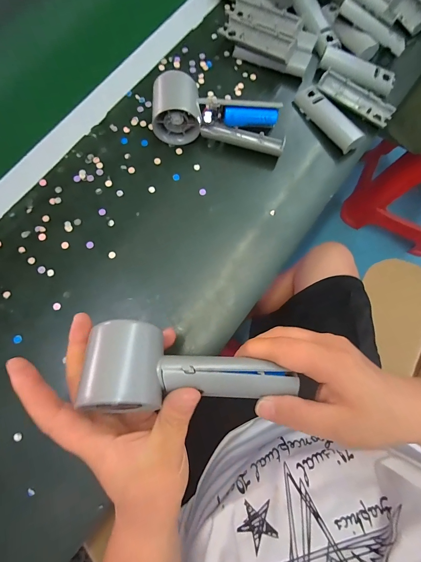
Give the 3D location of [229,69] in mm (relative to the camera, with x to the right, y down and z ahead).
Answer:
(26, -299, 393)

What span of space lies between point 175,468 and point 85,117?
0.41 m

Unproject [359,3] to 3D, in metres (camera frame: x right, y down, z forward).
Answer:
(0.208, -0.387, 0.387)

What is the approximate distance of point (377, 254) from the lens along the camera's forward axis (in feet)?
3.88

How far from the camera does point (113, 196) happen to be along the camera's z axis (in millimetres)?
343

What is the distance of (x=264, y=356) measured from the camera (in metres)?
0.21

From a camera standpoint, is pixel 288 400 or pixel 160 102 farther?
pixel 160 102

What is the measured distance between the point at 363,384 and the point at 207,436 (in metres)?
0.31

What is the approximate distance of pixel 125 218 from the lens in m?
0.34

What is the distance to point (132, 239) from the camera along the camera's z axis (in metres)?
0.33

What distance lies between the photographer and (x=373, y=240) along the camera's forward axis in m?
1.17

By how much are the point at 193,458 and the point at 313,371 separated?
0.31 m

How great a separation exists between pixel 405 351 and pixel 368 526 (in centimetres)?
57.5

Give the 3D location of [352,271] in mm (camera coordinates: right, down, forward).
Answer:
(309, -21, 603)

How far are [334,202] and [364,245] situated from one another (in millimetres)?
238

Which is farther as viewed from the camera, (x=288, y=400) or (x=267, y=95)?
(x=267, y=95)

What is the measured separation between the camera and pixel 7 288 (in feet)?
1.04

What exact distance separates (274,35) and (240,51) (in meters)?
0.05

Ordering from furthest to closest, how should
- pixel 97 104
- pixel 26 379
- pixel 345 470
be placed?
pixel 97 104 → pixel 345 470 → pixel 26 379

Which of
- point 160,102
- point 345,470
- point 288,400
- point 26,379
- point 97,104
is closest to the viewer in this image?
point 26,379

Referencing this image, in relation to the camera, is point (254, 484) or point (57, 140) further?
point (57, 140)

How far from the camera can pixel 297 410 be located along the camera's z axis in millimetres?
201

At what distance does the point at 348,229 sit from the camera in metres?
1.23
